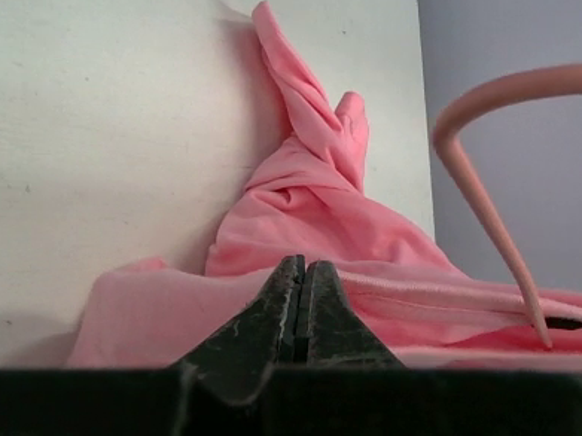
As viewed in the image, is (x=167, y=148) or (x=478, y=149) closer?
(x=167, y=148)

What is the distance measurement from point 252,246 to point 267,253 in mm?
11

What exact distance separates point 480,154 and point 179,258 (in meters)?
0.509

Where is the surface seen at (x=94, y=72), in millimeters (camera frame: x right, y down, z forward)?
(-110, -82, 335)

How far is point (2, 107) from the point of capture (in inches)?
11.47

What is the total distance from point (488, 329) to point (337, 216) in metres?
0.196

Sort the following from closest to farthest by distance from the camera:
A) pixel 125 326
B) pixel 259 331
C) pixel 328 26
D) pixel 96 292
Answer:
pixel 259 331, pixel 125 326, pixel 96 292, pixel 328 26

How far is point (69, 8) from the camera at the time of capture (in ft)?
1.062

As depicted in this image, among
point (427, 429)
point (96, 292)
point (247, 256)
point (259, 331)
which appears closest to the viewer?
point (427, 429)

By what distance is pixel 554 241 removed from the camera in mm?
709

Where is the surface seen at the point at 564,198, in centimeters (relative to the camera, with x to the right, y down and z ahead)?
(33.9, -2.4, 70.1)

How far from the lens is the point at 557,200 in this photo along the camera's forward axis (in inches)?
27.82

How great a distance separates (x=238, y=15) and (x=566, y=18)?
466mm

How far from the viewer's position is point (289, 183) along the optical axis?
0.414 metres

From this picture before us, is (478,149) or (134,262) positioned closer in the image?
(134,262)

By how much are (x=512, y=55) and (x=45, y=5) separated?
1.962 feet

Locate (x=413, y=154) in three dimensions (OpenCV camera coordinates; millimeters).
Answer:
(145, -76, 685)

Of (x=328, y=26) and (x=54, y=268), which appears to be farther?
(x=328, y=26)

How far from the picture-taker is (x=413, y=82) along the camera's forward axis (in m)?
0.699

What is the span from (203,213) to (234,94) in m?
0.095

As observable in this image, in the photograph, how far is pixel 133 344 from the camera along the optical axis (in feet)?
0.947

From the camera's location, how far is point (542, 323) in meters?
0.220

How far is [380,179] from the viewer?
611 millimetres
